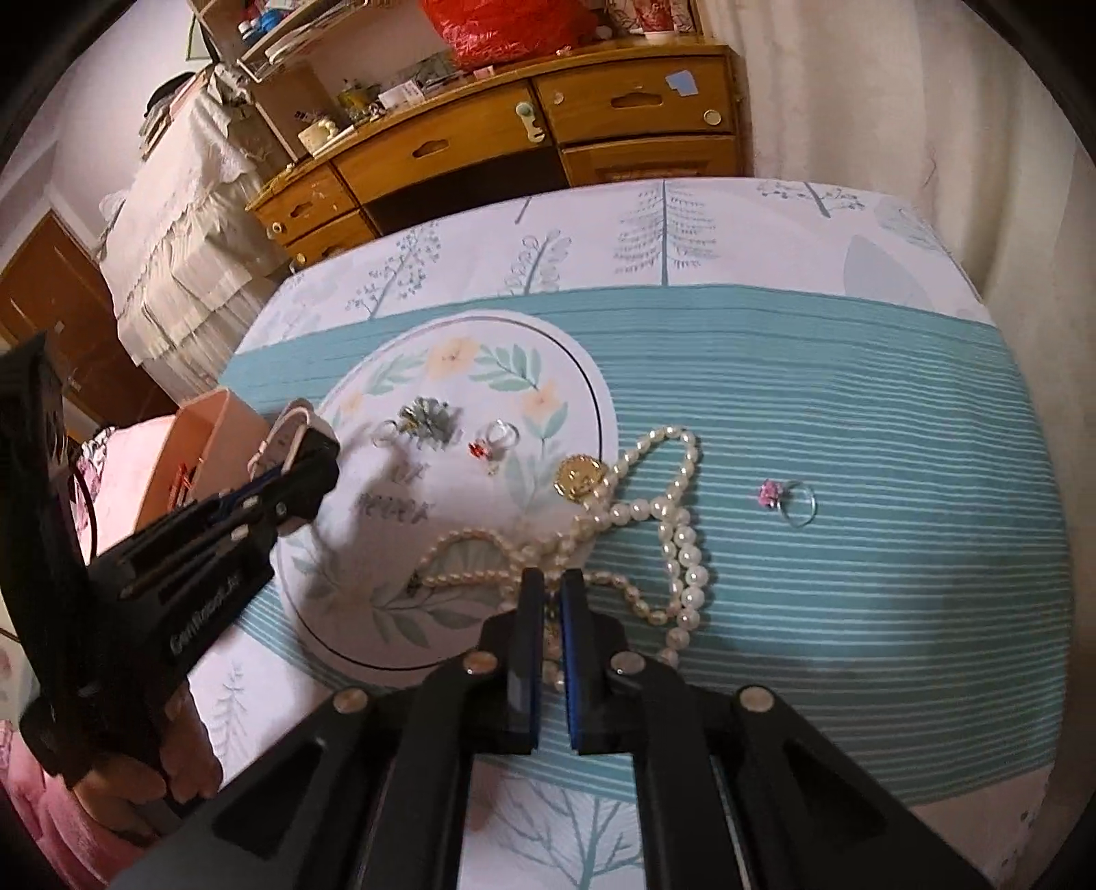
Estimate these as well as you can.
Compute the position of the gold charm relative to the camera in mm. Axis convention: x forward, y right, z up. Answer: (164, 12, 0)
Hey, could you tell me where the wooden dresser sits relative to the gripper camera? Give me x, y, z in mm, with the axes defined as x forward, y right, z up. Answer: (627, -196, 650)
